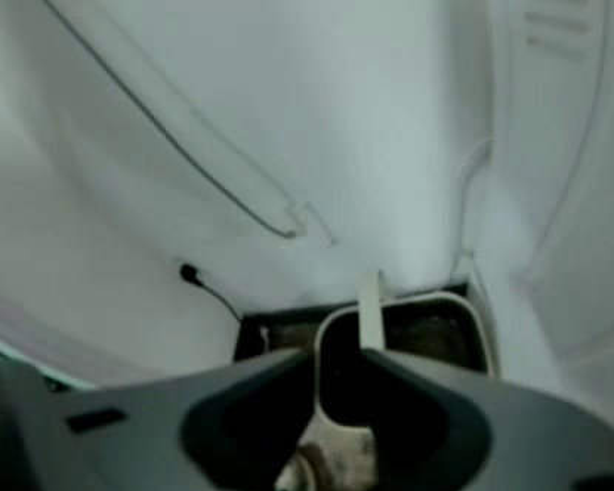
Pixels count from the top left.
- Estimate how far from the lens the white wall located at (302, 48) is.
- 15 centimetres.
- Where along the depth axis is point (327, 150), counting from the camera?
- 22 centimetres.
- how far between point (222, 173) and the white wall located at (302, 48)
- 16 centimetres.
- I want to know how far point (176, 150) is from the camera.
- 24 centimetres.
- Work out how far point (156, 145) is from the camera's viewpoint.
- 24 centimetres.
